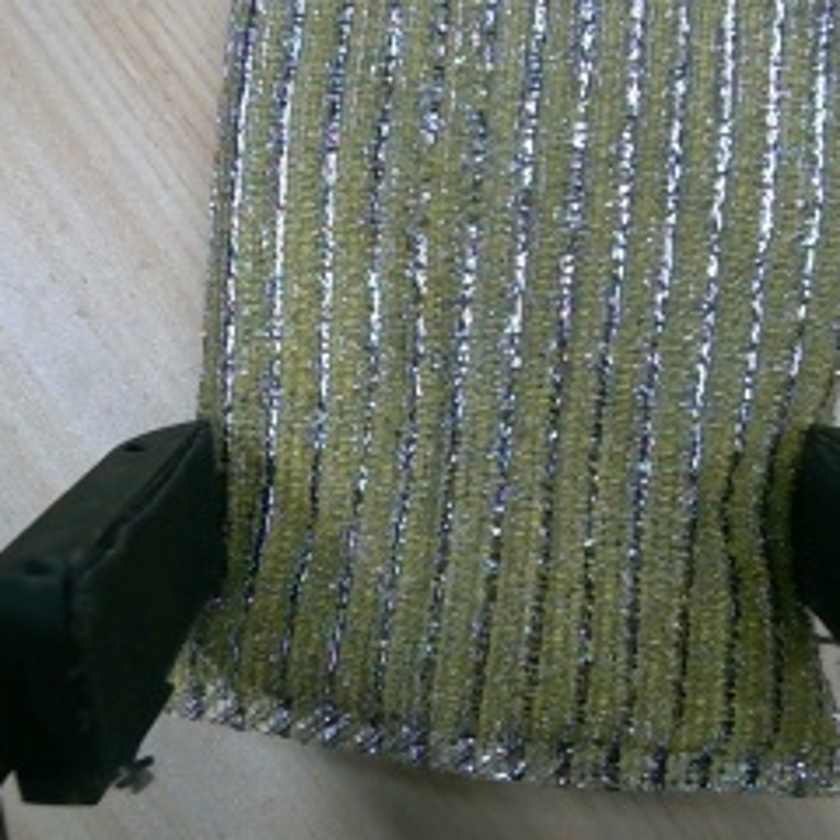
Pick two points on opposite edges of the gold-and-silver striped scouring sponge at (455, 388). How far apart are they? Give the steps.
Actual size ≈ 7.6 cm
Endpoints: (204, 382), (830, 397)
Size in the image = √((830 - 204)² + (397 - 382)²) = 626 px
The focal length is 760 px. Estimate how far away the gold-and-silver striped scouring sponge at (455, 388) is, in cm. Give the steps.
Depth = focal length × actual size / size in the image = 760 × 7.6 / 626 = 9.2 cm
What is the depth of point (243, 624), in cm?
9.2
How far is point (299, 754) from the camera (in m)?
0.11
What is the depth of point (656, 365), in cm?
9.0
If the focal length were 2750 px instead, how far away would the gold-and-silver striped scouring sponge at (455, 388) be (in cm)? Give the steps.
Depth = focal length × actual size / size in the image = 2750 × 7.6 / 626 = 33.4 cm
